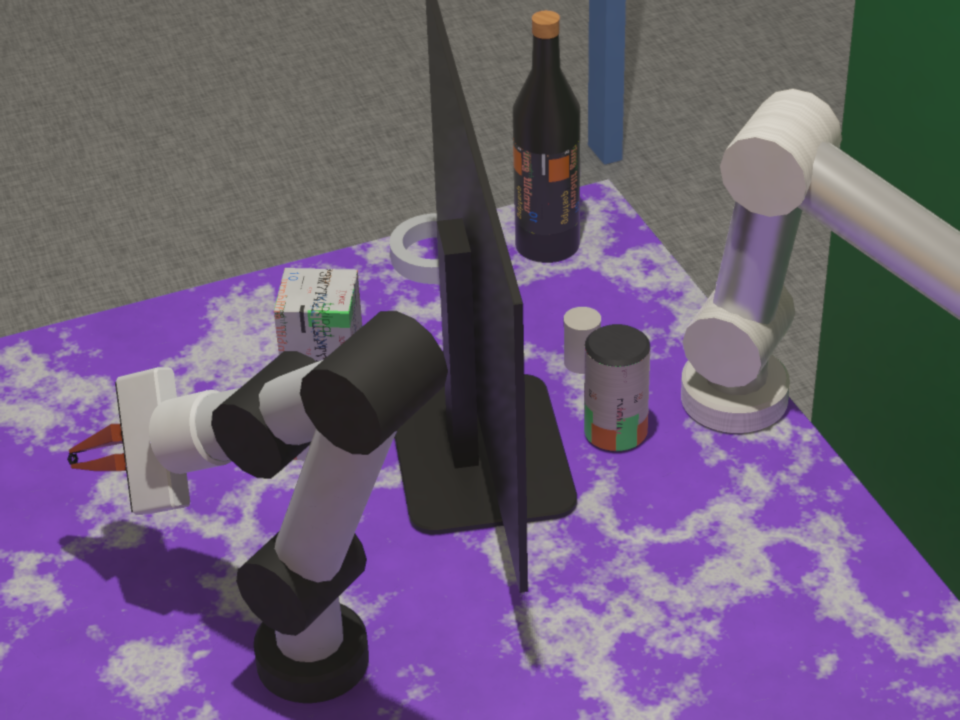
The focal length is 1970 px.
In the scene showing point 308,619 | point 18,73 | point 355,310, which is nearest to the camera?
point 308,619

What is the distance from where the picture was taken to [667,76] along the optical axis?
3.945 metres

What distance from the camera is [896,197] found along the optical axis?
1826mm

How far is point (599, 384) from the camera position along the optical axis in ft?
6.481

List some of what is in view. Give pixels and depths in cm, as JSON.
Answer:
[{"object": "bottle", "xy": [546, 153], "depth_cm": 218.7}, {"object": "cylinder", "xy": [576, 335], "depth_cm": 209.6}]

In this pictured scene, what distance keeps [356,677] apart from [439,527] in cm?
20.8

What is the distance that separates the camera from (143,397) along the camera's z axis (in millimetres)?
1803

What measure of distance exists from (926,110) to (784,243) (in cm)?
50.5

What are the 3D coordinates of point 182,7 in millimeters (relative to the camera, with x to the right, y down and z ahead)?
(-636, -754, 4215)

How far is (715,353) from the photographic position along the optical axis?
78.66 inches

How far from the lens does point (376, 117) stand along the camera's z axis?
3857mm

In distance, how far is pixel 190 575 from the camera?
75.20 inches

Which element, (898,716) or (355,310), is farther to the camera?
(355,310)

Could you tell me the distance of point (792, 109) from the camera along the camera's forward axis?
6.075ft

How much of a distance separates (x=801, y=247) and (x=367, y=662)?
6.151 feet

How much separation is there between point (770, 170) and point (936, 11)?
20.98 inches

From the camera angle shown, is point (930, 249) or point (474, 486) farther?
point (474, 486)

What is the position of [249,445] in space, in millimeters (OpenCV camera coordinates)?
(-199, 74, 1701)
